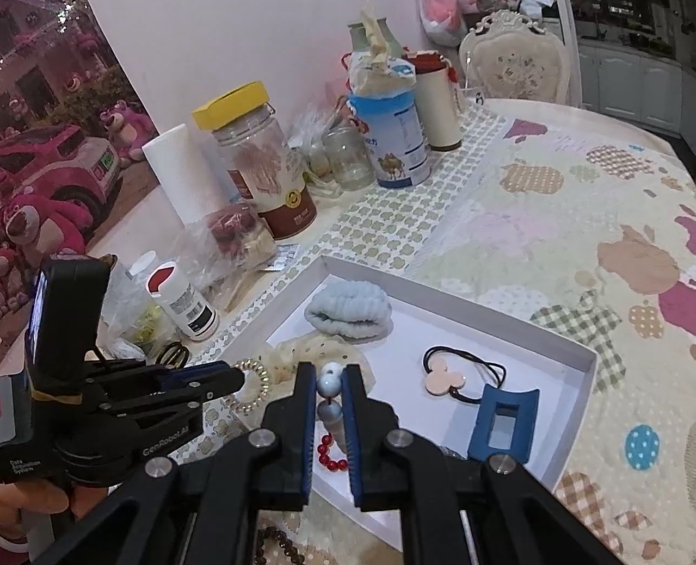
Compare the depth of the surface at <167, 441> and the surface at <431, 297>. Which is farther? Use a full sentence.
In terms of distance to the camera, between the surface at <167, 441> and the surface at <431, 297> the larger belongs to the surface at <431, 297>.

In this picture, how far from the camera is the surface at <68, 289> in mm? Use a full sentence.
Looking through the camera, the surface at <68, 289> is about 103 mm away.

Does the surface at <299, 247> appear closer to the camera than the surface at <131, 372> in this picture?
No.

